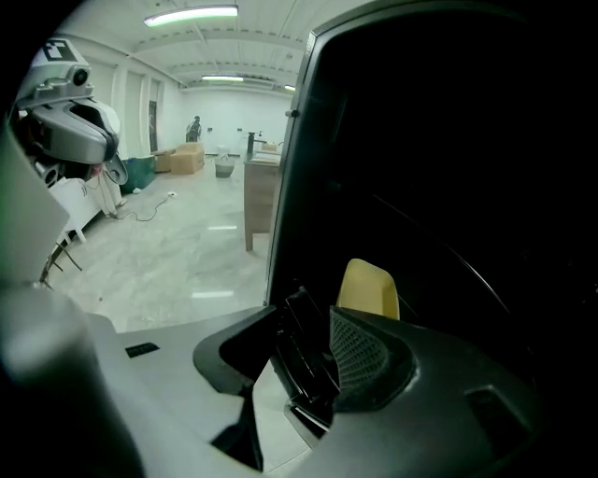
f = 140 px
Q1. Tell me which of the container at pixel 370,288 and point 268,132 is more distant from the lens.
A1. Point 268,132.

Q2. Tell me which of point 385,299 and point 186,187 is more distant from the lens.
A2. Point 186,187.

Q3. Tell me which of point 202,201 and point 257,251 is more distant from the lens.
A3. Point 202,201.

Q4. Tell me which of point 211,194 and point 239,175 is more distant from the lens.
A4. Point 239,175.

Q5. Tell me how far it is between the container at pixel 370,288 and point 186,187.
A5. 9.7 ft.

